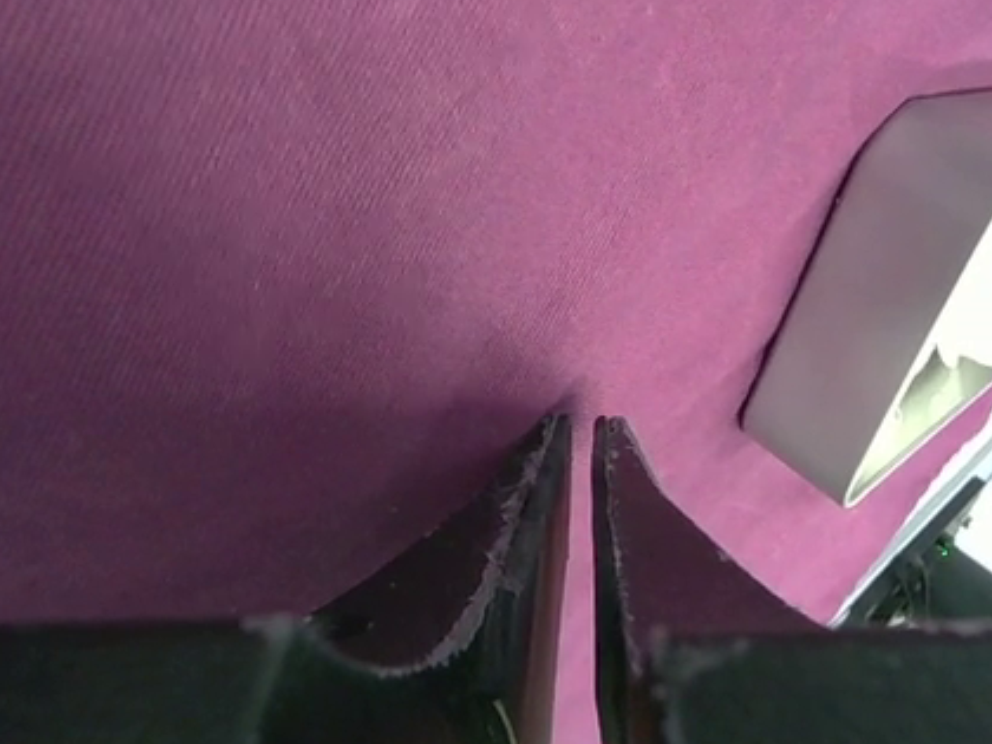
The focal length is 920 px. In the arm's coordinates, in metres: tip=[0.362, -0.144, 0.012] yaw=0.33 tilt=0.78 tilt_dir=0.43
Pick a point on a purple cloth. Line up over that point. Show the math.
Purple cloth: pixel (376, 81)
Going straight down, the gripper lands at: (576, 419)
Gap right in the image ≈ -0.023 m
Gap up in the image ≈ 0.075 m
Image right, in the arm's axes = (cos(yaw), sin(yaw)) = (cos(0.33), sin(0.33)) = (0.946, 0.324)
Image up, in the arm's axes = (-sin(yaw), cos(yaw)) = (-0.324, 0.946)
Move = gap right × image right + gap up × image up = -0.023 × (0.946, 0.324) + 0.075 × (-0.324, 0.946) = (-0.046, 0.063) m
Target = tip + move = (0.362, -0.144) + (-0.046, 0.063) = (0.316, -0.081) m
Distance to move = √((-0.046)² + 0.063²) = 0.078 m
Lined up before moving (within 0.02 m)? 0.078 ≥ 0.02, so no
